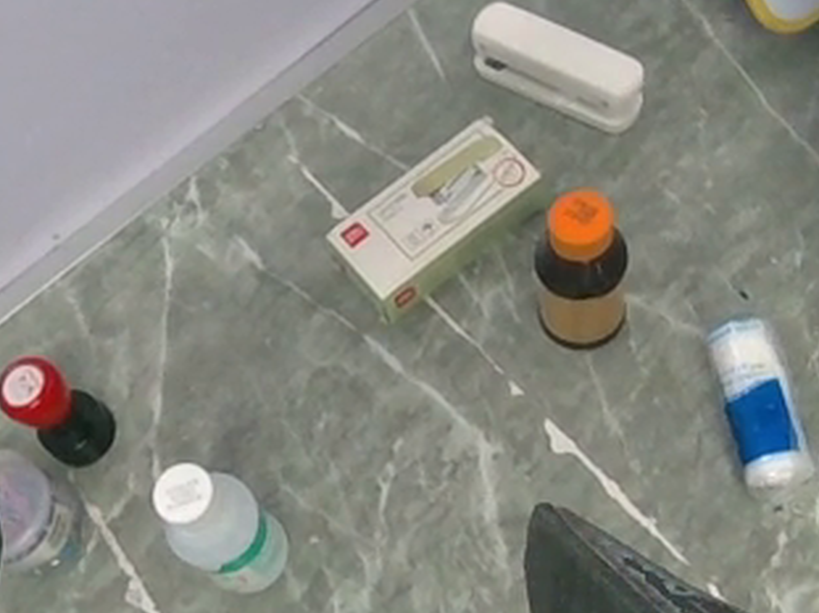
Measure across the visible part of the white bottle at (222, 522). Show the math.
Real size: about 4.4 cm
Edges: (184, 561), (252, 494)
Apparent size = sqrt((252 - 184)^2 + (561 - 494)^2) = 95 px
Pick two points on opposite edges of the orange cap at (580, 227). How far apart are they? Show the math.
Real size: about 3.2 cm
Edges: (580, 190), (580, 259)
Apparent size = 259 - 190 = 69 px
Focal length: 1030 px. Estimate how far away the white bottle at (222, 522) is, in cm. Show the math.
Distance from the camera = focal length * real size / apparent size = 1030 * 4.4 / 95 = 47.7 cm
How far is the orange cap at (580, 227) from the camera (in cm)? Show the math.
Distance from the camera = focal length * real size / apparent size = 1030 * 3.2 / 69 = 47.8 cm
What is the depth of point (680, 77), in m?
0.595
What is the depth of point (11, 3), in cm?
53.3
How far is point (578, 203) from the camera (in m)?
0.470
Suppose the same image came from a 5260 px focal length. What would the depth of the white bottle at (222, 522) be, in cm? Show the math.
Distance from the camera = focal length * real size / apparent size = 5260 * 4.4 / 95 = 243.6 cm
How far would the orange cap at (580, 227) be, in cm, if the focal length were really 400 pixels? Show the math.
Distance from the camera = focal length * real size / apparent size = 400 * 3.2 / 69 = 18.6 cm
